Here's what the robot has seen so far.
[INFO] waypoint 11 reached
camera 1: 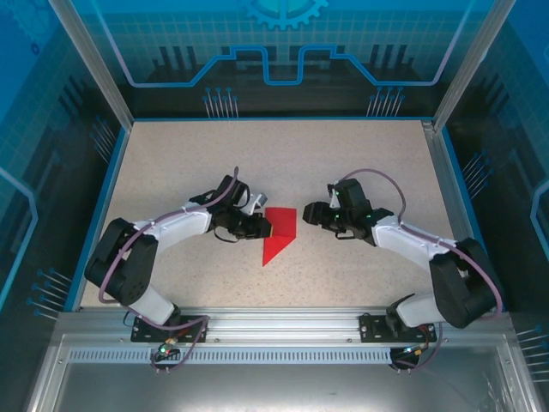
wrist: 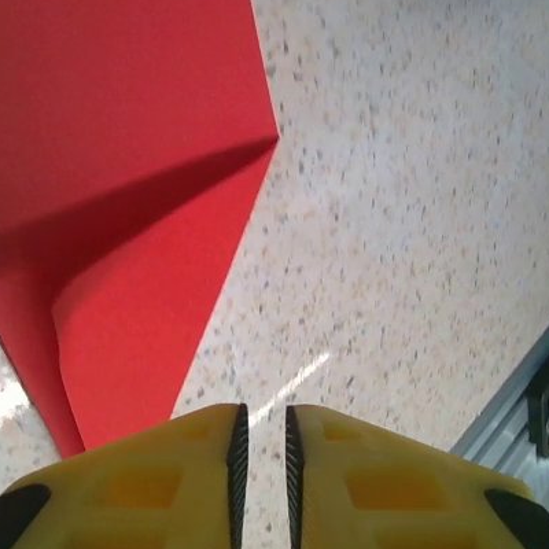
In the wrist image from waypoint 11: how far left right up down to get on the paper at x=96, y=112 4.4 centimeters to the left and 3.9 centimeters up to line up with the paper at x=96, y=112.
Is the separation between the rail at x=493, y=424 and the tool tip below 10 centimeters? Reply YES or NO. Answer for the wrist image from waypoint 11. NO
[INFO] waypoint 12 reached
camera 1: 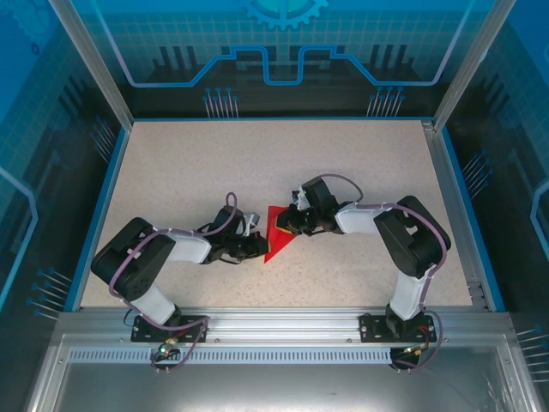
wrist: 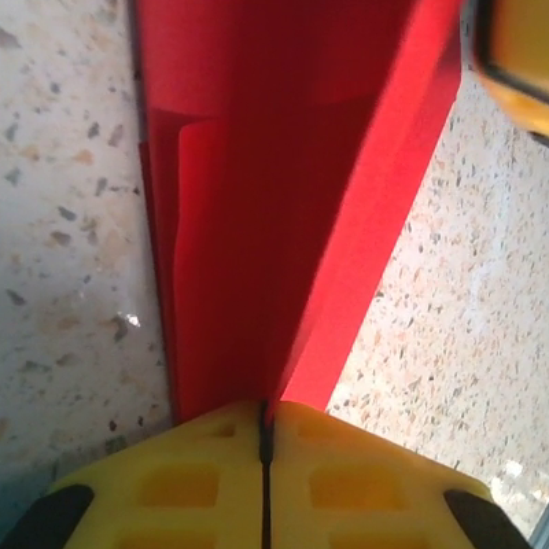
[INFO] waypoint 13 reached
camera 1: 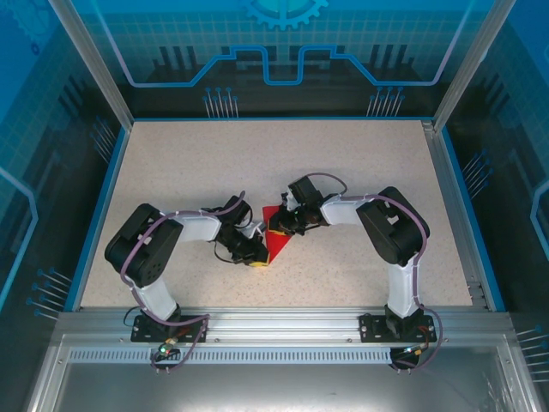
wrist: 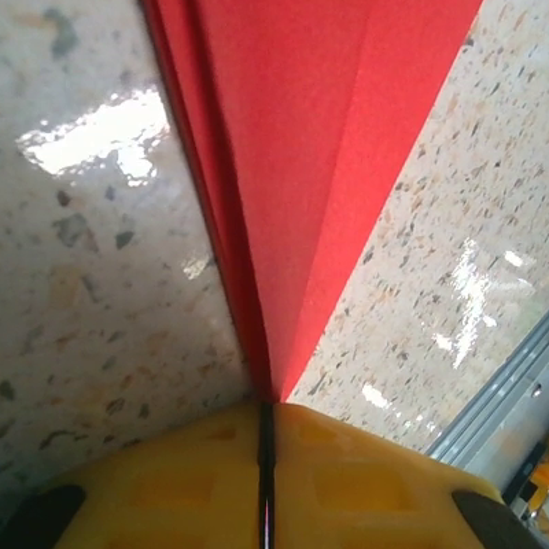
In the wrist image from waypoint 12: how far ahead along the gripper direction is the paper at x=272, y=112 About 0.7 centimeters along the axis.
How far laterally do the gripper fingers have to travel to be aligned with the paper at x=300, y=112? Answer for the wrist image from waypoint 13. About 0.4 centimeters to the right.
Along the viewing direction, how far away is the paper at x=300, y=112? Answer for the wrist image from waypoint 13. Close to 6.8 centimeters.
